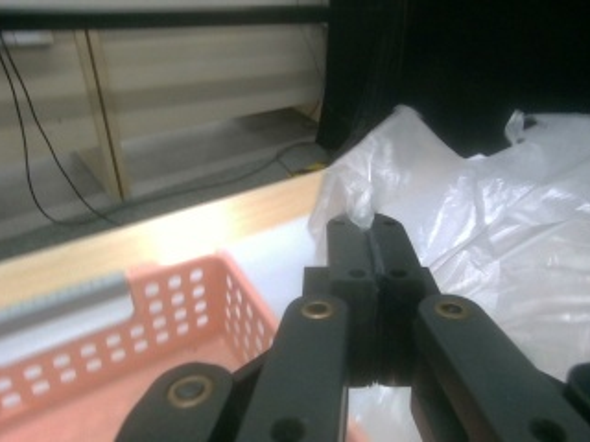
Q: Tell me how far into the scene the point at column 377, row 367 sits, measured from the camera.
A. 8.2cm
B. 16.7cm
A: A
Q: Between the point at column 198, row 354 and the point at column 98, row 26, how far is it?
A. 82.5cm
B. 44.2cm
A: A
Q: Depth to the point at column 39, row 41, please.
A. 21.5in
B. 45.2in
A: B
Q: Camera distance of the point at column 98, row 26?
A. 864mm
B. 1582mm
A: A
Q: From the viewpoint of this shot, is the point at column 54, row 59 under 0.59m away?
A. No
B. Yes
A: A
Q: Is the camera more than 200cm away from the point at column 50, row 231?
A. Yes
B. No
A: B
